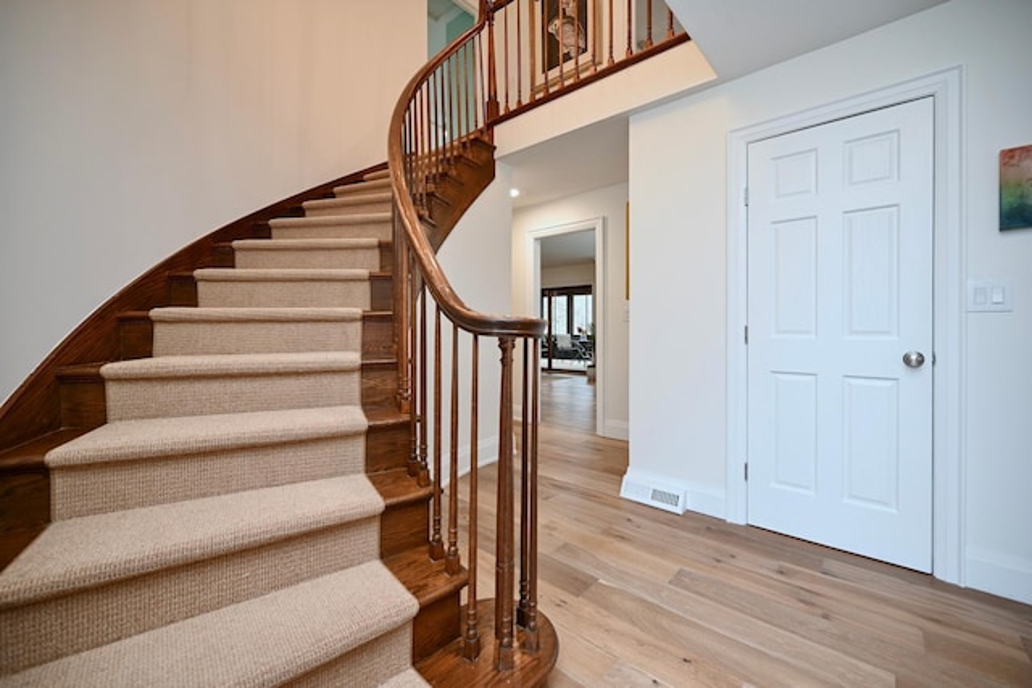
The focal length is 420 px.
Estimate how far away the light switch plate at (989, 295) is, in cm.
161.2
